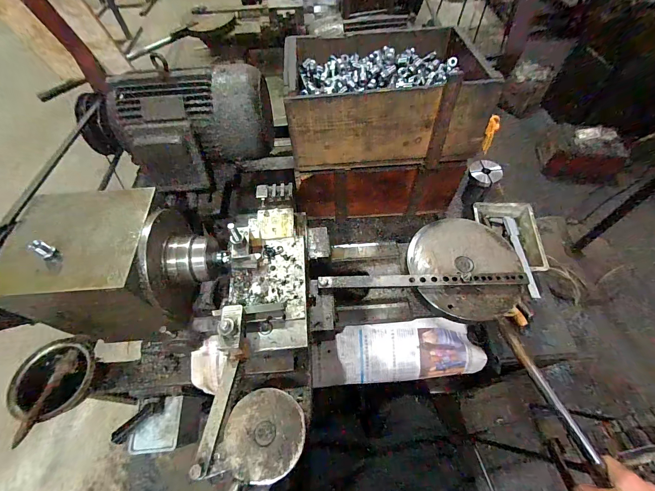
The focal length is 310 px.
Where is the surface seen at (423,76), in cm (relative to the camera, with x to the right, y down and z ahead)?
(17.5, -31.0, 55.8)

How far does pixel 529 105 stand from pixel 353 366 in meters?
2.400

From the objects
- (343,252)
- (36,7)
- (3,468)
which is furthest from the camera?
(3,468)

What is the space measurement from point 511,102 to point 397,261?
7.676 feet

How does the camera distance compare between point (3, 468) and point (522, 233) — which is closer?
point (522, 233)

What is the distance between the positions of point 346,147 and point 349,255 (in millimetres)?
203

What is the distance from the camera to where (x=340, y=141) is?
0.560m

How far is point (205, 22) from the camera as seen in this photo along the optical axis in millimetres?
1094

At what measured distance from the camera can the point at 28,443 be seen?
44.23 inches

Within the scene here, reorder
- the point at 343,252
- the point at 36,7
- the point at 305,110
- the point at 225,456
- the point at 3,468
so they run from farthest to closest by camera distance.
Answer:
the point at 3,468, the point at 36,7, the point at 343,252, the point at 305,110, the point at 225,456

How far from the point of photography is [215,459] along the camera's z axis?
36.5cm

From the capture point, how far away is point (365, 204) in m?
0.713

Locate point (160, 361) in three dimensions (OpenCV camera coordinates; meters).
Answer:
(-0.327, 0.229, 0.599)

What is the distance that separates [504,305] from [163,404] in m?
0.652

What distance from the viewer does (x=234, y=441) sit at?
0.374m

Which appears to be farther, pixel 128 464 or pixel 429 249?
pixel 128 464

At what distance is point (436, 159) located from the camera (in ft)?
1.950

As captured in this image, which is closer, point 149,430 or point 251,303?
point 251,303

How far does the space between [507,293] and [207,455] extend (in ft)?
1.588

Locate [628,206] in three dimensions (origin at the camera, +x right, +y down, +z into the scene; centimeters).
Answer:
(122.3, -15.9, 124.3)

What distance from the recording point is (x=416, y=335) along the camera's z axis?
1.852 ft

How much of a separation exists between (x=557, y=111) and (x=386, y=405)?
220.8cm

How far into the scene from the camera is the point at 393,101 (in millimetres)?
502
